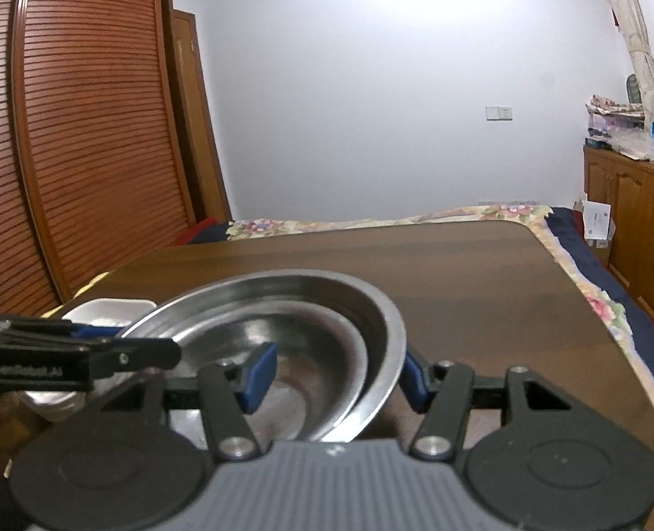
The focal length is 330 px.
Euclidean the slatted wooden wardrobe @ [86, 133]–the white plate @ [109, 311] (cm) ... 90.7
Euclidean pixel [108, 242]–pixel [308, 349] (cm) ... 105.8
Euclidean the small bowl @ [299, 336]–pixel [157, 443] (cm) ... 11.5
Euclidean pixel [384, 241]–pixel [531, 215] (cm) ... 98.0
Euclidean pixel [431, 355]–pixel [130, 171] (cm) ... 118.4
range to the white plate @ [109, 311] (cm) ... 28.3
camera-to-small bowl @ [299, 336] distance (cm) ... 16.8
